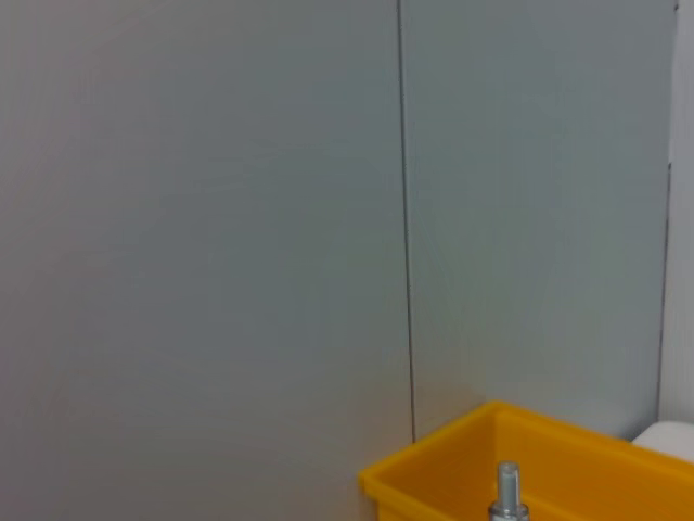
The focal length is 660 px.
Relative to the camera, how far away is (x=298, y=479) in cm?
36.5

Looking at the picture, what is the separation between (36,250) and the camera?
25.2 centimetres

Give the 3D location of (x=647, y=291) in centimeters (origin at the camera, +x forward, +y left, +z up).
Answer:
(69.5, -32.1, -2.9)

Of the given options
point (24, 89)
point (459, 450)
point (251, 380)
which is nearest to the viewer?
point (24, 89)

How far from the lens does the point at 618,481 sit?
41.5 centimetres

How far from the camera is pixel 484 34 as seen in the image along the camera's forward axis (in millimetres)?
427

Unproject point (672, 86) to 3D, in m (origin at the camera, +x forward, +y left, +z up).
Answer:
(0.665, -0.331, 0.177)

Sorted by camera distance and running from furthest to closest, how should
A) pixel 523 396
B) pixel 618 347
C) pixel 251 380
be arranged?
pixel 618 347, pixel 523 396, pixel 251 380

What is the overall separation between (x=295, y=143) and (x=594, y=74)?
12.79 inches

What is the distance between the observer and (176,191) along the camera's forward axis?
0.945 ft

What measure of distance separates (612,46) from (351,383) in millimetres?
375

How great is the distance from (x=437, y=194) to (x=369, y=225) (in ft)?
0.211

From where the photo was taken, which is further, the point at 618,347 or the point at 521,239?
the point at 618,347

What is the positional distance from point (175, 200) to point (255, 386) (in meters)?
0.105

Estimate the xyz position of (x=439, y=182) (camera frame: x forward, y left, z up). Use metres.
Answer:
(0.416, -0.063, 0.051)

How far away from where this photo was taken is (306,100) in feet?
1.088

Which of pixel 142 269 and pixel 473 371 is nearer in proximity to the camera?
pixel 142 269

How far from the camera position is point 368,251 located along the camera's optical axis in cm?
37.9

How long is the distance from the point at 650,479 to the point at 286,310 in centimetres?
24.4

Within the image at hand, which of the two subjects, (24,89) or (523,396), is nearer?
(24,89)

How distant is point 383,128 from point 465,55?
88 millimetres

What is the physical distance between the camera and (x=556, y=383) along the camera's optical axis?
0.572 metres

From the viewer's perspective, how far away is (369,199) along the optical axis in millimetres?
373
